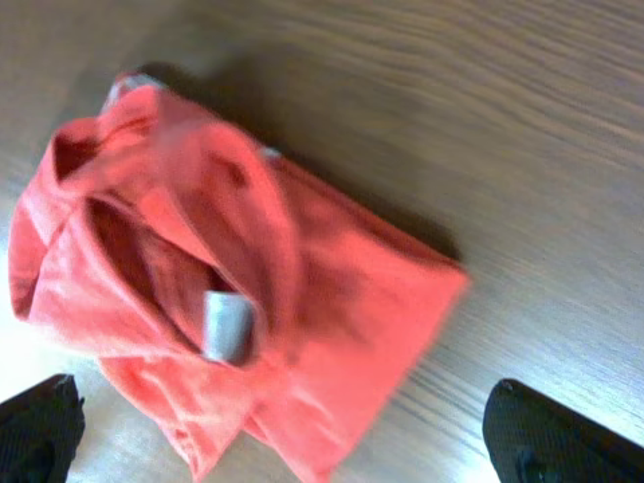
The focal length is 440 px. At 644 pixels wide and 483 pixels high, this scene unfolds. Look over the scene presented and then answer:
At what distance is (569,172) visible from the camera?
214 millimetres

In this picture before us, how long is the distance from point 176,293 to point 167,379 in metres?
0.09

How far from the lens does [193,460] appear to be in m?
0.32

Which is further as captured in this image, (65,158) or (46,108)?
(46,108)

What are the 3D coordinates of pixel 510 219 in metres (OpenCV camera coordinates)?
(0.093, -0.011, 0.226)

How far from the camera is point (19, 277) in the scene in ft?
0.91

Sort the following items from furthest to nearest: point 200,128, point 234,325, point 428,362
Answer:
point 428,362 > point 234,325 > point 200,128

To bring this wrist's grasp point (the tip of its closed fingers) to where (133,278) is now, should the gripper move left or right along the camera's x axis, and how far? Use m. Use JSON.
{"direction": "left", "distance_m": 0.090}

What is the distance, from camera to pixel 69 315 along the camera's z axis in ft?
0.85

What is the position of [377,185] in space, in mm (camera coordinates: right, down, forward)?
(30, -30, 240)

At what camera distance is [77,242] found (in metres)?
0.24

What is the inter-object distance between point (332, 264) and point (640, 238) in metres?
0.14

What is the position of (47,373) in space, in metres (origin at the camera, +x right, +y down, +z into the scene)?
(-0.241, 0.116, 0.360)

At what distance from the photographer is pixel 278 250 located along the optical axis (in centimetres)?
21.1

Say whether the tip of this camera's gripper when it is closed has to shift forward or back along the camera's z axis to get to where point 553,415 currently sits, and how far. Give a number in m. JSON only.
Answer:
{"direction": "back", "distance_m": 0.017}

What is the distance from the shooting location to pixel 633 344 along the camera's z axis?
22.2cm

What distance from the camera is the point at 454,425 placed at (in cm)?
25.9

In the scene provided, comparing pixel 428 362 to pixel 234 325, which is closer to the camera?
pixel 234 325

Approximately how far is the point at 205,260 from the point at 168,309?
0.03 m

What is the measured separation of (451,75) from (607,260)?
115 millimetres

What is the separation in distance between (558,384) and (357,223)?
0.439 feet

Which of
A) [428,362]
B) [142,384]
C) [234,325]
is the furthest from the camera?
[142,384]

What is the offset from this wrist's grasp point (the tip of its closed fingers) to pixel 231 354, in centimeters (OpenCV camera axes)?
(-3.6, 2.2, 11.9)

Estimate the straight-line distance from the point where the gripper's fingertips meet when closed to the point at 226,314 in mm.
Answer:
122

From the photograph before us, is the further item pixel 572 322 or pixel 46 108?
pixel 46 108

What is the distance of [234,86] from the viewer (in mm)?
251

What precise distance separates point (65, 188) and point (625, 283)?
0.975 ft
